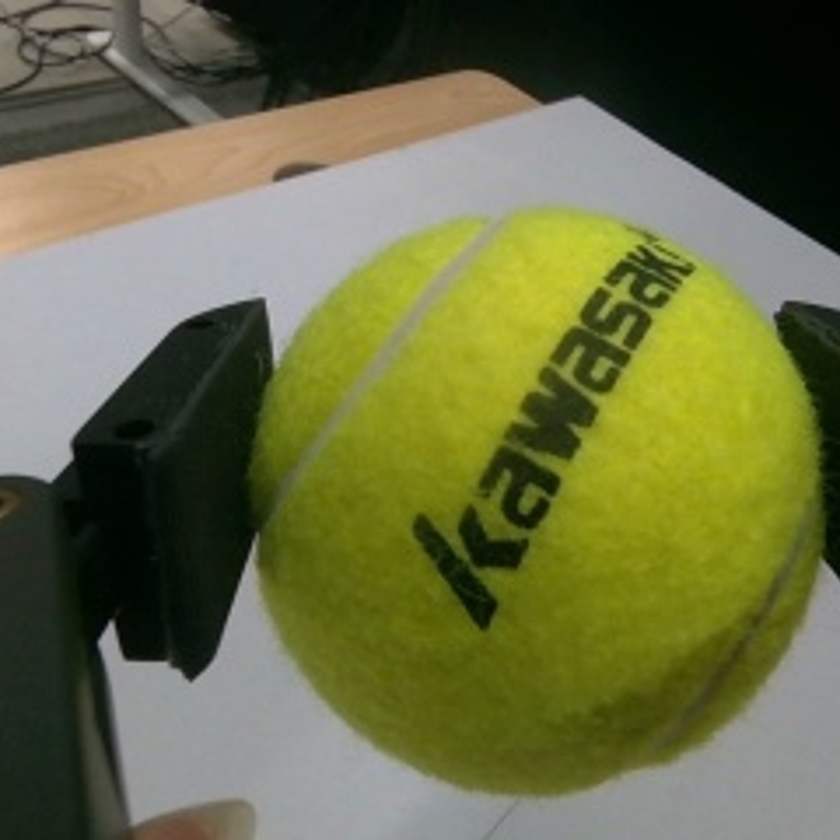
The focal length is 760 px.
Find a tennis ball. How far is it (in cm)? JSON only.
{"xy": [537, 481], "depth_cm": 7.5}
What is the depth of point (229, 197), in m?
0.398
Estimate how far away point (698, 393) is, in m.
0.078
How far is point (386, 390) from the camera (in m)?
0.080
